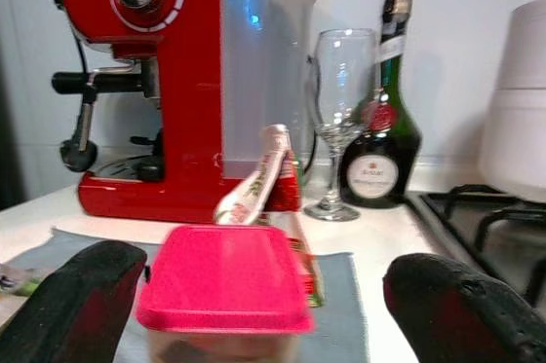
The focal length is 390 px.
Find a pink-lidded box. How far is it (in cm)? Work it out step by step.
Position in the image: (222, 308)
Edge pixels: (148, 337), (296, 337)
Apparent size = 296 - 148 = 148 px
Real size: about 5.0 cm
Depth = focal length * real size / apparent size = 390 * 5.0 / 148 = 13.2 cm
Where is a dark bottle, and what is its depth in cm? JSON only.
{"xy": [376, 163], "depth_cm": 46.1}
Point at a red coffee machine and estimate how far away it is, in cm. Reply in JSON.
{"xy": [220, 62], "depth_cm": 37.5}
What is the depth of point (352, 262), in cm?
31.6
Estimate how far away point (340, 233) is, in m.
0.408
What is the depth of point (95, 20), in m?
0.385
